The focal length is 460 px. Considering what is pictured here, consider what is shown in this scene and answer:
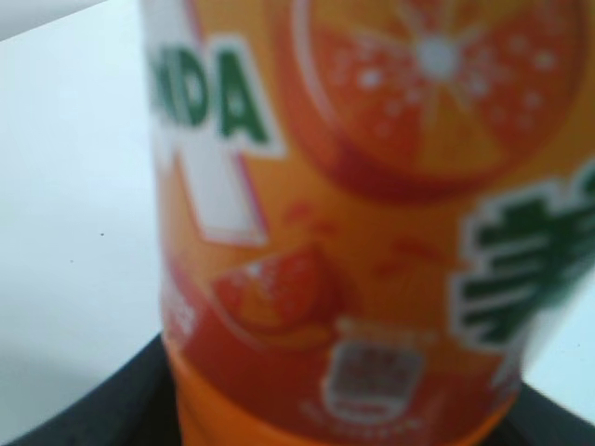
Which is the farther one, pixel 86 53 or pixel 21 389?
pixel 86 53

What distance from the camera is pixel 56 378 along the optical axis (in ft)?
0.572

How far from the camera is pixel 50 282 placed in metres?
0.211

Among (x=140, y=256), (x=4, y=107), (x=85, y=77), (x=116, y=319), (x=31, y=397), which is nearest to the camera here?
(x=31, y=397)

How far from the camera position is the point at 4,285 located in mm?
205

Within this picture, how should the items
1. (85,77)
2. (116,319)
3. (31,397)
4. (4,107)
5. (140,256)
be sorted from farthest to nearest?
(85,77)
(4,107)
(140,256)
(116,319)
(31,397)

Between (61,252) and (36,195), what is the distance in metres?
0.053

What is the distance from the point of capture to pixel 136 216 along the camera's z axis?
256 millimetres

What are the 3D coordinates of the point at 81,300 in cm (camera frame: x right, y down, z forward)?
(-9.6, 4.1, 20.5)

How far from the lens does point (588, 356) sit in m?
0.215

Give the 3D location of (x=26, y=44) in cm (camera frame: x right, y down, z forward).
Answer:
(-25.4, -15.4, 43.2)

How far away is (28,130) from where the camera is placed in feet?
1.030

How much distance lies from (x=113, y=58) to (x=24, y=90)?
95 millimetres

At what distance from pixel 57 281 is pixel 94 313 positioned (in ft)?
0.092

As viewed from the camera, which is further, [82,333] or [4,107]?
[4,107]

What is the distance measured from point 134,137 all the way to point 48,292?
0.481 ft

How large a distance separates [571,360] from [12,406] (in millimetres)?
231

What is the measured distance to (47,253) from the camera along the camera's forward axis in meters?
0.226

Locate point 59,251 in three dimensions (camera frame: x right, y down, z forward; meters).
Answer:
(-0.117, 0.021, 0.227)

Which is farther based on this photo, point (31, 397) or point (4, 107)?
point (4, 107)

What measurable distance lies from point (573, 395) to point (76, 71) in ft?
1.376

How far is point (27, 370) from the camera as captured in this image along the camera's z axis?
17.5 centimetres

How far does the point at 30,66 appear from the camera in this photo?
0.396 m
